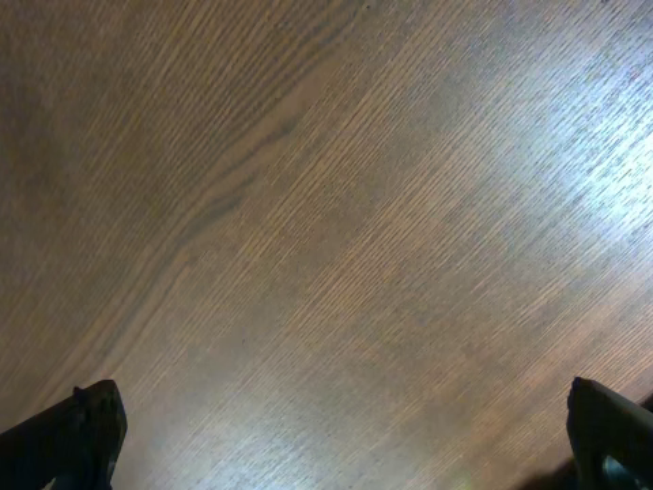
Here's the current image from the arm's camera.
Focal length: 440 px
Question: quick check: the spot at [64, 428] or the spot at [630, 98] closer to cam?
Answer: The spot at [64, 428]

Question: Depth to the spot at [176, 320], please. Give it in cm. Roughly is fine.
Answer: About 28 cm

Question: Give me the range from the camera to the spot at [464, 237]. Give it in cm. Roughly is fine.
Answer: About 26 cm

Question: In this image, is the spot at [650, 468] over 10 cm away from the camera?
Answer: No

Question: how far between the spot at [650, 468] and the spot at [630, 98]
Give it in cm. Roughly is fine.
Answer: About 23 cm

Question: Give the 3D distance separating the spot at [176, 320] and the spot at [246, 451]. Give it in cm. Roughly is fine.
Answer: About 12 cm

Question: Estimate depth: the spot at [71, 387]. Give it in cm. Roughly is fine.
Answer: About 29 cm

